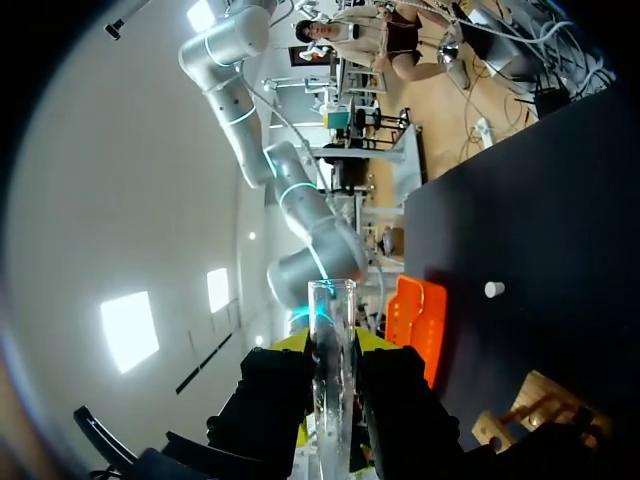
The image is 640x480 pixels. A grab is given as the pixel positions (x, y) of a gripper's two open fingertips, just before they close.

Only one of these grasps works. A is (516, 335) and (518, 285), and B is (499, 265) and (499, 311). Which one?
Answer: B

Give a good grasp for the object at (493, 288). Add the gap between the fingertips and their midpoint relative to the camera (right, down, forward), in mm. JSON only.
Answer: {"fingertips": [[496, 274], [498, 303]], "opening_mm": 42, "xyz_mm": [241, 55, 232]}

